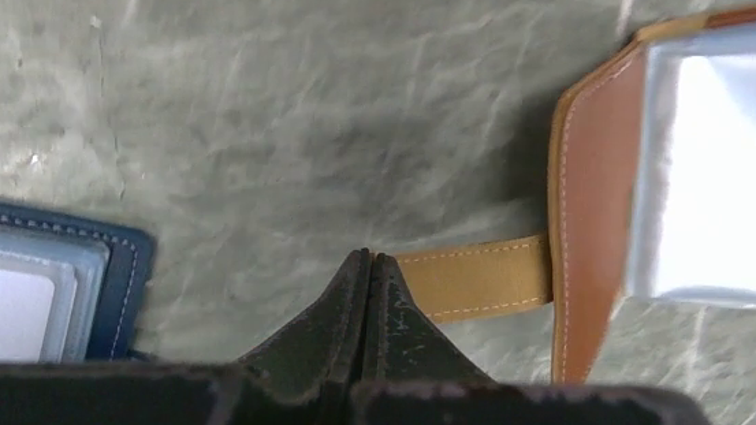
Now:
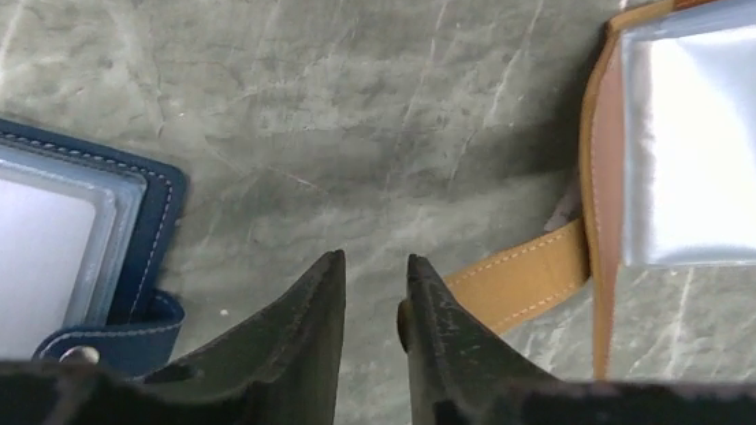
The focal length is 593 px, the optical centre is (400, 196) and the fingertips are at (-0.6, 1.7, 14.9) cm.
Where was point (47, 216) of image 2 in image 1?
[5, 292]
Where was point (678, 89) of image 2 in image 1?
[705, 113]
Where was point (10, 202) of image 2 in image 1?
out of view
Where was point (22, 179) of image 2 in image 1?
out of view
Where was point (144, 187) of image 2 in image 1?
[106, 255]
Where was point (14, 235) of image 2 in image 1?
out of view
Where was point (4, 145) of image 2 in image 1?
out of view
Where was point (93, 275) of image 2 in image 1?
[59, 346]
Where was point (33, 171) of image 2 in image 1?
out of view
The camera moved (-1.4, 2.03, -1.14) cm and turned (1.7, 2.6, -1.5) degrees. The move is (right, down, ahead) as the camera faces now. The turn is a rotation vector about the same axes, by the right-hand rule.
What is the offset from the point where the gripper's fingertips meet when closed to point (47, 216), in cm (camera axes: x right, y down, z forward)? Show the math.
In image 1: (5, 292)
Lens distortion: small
Without the rotation = (5, 292) rotated by (-1.7, -2.6, 1.5) degrees = (-40, 302)
Shift in x = -40 - 47 = -87 px
Pixels from centre = -40 - 400 = -440 px
Depth = (focal length * move right - pixels from centre * move ahead) / shift = (593 * (-1.4) - (-440) * (-1.14)) / (-87) = (-830.2 - 501.6) / (-87) = -1331.8 / (-87) = 15.3 cm
Right of the camera = (x - centre x) * depth / focal length = (47 - 400) * 15.3 / 593 = -9.1 cm
Down from the camera = (y - centre y) * depth / focal length = (216 - 196) * 15.3 / 593 = 0.5 cm
Offset = (right, down, depth) - fingertips = (-9.1, 0.5, 15.3) - (-0.6, 1.7, 14.9) = (-8.5, -1.2, 0.4) cm
Would closing now pinch that exact spot? no
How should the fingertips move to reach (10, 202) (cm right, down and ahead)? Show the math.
In image 1: out of view, so can't triangulate
Estimated depth ~ 14.5 cm
Right of the camera ~ -9.7 cm
Down from the camera ~ 0.2 cm
Offset = (right, down, depth) - fingertips = (-9.7, 0.2, 14.5) - (-0.6, 1.7, 14.9) = (-9.1, -1.5, -0.4) cm
Would closing now pinch that exact spot? no
